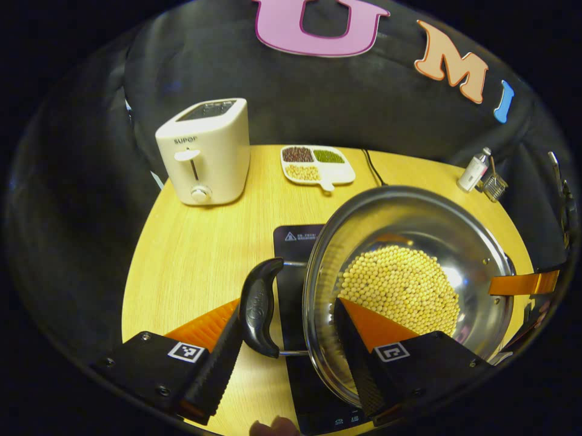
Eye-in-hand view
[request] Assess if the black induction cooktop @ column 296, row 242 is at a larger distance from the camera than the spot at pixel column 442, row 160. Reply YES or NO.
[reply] NO
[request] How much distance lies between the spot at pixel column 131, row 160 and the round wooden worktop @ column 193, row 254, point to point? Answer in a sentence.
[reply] The distance from the spot at pixel column 131, row 160 to the round wooden worktop @ column 193, row 254 is 38.1cm.
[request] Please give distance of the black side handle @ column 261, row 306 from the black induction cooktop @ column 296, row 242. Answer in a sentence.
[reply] The black side handle @ column 261, row 306 and the black induction cooktop @ column 296, row 242 sit about 11.8cm from each other.
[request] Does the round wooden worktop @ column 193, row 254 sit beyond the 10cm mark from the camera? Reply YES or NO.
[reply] YES
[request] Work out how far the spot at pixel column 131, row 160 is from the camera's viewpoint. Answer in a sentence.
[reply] Along the camera's viewing axis, the spot at pixel column 131, row 160 is 35.4cm out.
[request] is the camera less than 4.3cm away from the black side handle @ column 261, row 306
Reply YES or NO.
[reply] NO
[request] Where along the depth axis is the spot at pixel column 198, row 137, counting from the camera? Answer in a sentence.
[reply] The distance from the camera to the spot at pixel column 198, row 137 comes out to 20.0cm.
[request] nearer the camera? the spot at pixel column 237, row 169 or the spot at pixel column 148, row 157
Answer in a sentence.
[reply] When the spot at pixel column 237, row 169 and the spot at pixel column 148, row 157 are compared by distance to the camera, the closer is the spot at pixel column 237, row 169.
